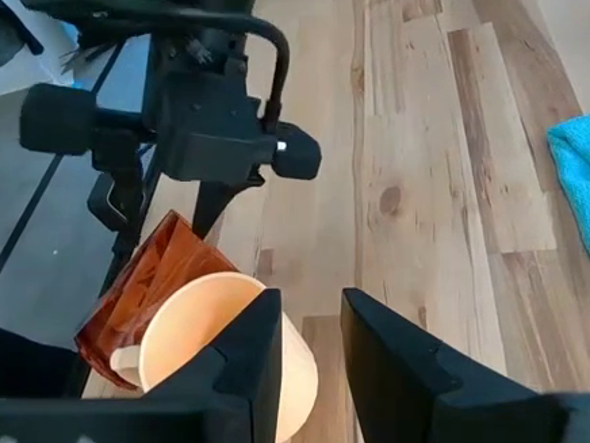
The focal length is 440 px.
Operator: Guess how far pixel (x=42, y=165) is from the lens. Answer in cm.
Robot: 233.1
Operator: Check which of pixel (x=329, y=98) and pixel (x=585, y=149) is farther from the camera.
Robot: pixel (x=329, y=98)
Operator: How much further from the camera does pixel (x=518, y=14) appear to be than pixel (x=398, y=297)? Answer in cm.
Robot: 15.0
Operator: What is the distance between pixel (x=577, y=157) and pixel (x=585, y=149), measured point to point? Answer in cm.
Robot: 0.7
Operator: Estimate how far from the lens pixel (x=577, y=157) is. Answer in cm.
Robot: 33.0
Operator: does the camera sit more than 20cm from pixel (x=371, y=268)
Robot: yes
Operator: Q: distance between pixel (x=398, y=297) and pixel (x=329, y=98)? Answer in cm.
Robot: 25.3
